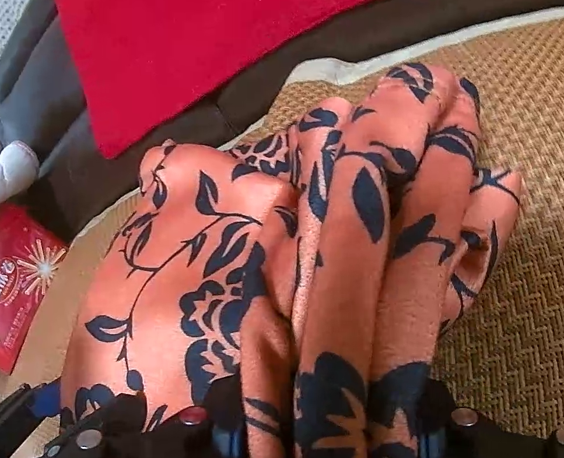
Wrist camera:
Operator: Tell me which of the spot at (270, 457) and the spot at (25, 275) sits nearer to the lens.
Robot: The spot at (270, 457).
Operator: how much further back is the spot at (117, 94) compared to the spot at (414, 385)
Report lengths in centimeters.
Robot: 41.4cm.
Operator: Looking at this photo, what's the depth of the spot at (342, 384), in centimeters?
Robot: 7.4cm.
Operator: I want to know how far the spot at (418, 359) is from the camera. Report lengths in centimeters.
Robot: 7.9cm.
